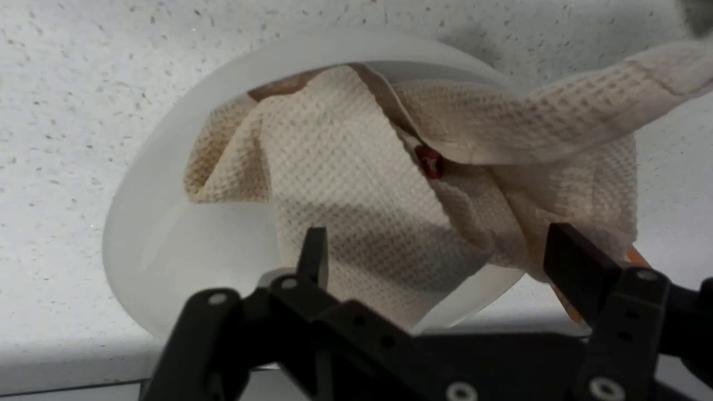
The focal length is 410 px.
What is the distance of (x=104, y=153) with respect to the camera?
216 millimetres

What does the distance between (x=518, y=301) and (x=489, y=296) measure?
242 mm

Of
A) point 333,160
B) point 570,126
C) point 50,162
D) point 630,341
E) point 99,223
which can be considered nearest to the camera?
point 630,341

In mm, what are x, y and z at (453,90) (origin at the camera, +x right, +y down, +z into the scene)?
(35, -40, 152)

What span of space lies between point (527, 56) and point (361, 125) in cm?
13.2

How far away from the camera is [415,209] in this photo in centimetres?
15.3

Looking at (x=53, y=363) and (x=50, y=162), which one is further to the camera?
(x=53, y=363)

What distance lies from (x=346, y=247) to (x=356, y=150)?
0.041 metres

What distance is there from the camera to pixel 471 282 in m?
0.225

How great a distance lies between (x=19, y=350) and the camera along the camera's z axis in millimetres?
316

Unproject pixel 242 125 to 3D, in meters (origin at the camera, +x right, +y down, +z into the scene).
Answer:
(-0.052, -0.032, 0.181)

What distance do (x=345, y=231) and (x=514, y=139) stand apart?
0.075 m

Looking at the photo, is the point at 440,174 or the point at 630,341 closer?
the point at 630,341

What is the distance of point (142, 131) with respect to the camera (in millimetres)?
212

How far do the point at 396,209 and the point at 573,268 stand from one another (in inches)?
2.54

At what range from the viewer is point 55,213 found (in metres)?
0.235

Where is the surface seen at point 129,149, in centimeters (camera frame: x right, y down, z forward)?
(-12.3, -2.5, 21.7)

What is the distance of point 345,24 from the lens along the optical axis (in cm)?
19.6

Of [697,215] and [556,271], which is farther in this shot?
[697,215]

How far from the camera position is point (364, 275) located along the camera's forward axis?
6.84 inches

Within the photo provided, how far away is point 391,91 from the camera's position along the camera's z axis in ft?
0.505

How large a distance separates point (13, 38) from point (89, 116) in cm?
4.2

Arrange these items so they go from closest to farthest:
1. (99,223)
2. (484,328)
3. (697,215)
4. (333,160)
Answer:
(333,160), (99,223), (697,215), (484,328)
